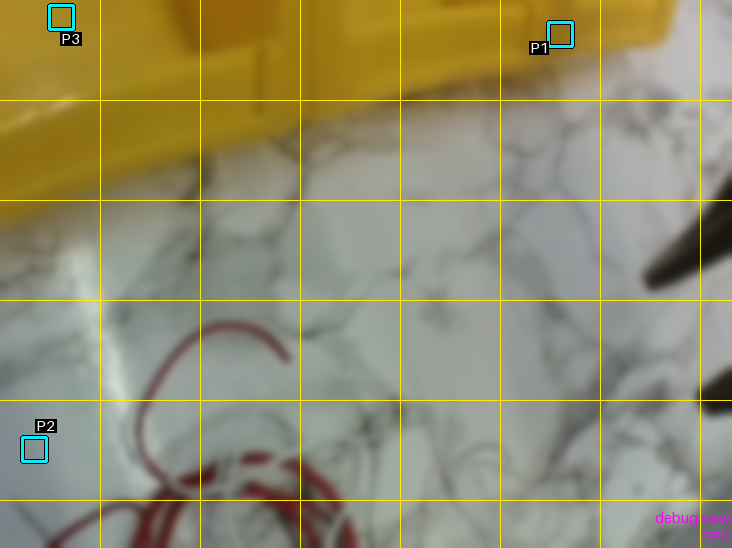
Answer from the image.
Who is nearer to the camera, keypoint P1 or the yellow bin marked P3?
The yellow bin marked P3
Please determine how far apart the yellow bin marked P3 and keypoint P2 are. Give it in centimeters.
Roughly 14.1 cm
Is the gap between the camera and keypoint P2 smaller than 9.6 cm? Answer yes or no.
No
